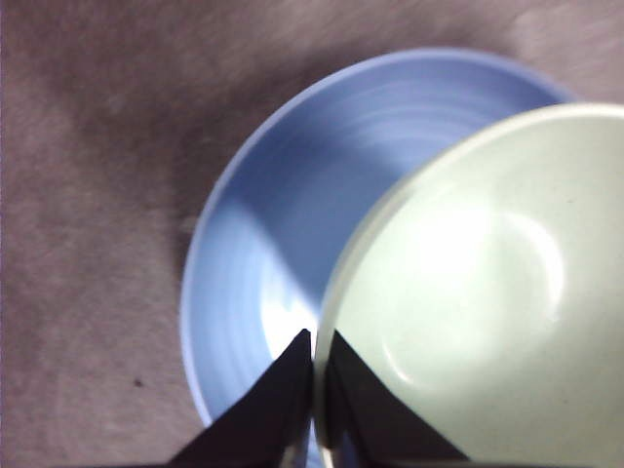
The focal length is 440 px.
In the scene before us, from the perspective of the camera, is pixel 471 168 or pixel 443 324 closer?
pixel 471 168

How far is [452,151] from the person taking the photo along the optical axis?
4.02 inches

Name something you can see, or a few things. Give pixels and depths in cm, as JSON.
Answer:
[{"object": "bowl", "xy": [468, 293], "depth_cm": 16.1}, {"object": "plate", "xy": [264, 224], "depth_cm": 17.4}]

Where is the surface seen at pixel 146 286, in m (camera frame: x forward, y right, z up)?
(0.178, -0.069, -0.021)

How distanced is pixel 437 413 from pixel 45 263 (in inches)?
6.11

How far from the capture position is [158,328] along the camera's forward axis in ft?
0.596

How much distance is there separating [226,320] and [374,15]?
137mm

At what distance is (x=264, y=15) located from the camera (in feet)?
0.572

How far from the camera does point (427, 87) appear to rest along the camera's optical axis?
0.177 meters

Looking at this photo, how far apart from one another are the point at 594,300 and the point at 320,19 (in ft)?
0.486

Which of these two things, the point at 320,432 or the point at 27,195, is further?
the point at 27,195

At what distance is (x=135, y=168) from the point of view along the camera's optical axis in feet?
0.564

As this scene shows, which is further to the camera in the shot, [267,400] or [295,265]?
[295,265]

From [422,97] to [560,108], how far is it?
0.079 meters

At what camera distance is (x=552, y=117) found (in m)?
0.106

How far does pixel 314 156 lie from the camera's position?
0.177 meters

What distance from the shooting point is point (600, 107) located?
10.6 cm

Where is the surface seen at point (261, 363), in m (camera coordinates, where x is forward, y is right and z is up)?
(0.183, -0.024, -0.053)
